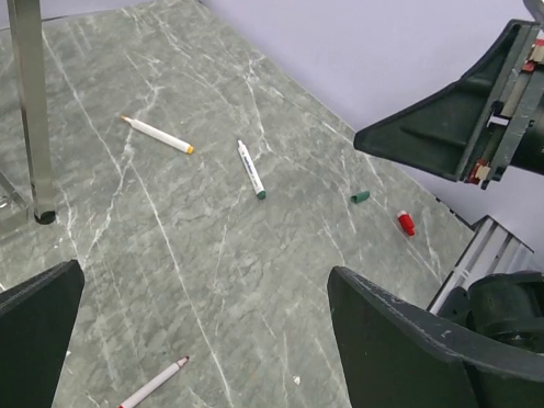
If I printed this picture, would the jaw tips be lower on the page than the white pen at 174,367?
No.
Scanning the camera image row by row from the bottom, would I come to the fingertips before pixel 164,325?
No.
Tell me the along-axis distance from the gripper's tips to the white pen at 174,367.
82 millimetres.
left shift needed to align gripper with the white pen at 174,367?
Yes.
